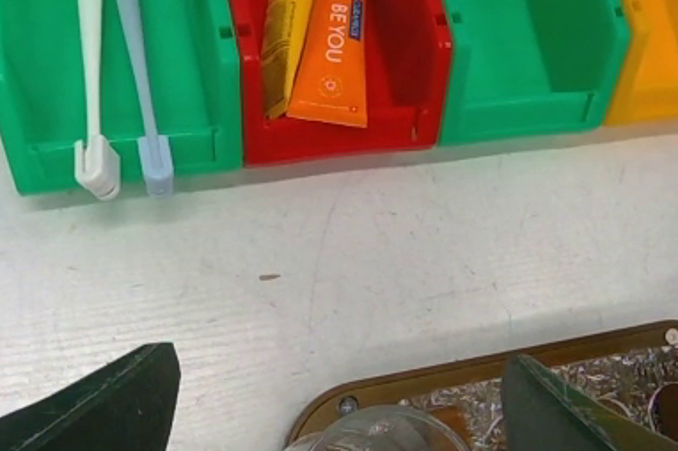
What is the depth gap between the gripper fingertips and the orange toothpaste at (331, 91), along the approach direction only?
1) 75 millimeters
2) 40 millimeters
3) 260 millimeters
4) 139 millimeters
3)

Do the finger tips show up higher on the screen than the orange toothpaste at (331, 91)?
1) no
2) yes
1)

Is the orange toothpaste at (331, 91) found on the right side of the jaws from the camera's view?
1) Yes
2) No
2)

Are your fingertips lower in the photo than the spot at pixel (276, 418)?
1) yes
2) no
2)

